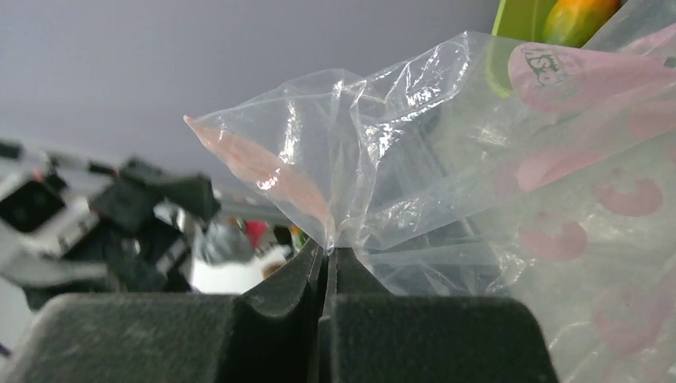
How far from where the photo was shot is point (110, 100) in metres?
0.528

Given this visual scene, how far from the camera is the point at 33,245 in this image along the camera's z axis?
0.284 m

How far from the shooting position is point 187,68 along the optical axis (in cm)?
51.3

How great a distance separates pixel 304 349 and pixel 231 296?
30 millimetres

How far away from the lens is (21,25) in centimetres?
45.3

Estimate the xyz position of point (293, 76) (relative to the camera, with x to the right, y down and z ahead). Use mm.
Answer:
(-82, -182, 559)

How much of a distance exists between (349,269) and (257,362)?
2.16 inches

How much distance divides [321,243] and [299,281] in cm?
3.5

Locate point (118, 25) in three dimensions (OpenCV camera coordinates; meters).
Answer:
(-0.306, -0.222, 0.464)

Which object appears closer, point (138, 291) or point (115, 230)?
point (138, 291)

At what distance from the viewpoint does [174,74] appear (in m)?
0.516

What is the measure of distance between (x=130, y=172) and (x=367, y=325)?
0.355m

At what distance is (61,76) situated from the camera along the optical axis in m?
0.496

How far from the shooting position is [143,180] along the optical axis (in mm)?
316

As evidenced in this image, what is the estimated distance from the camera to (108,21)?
460 mm

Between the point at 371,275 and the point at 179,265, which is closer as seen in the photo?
the point at 371,275

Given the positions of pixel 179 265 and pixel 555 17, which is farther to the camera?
pixel 555 17
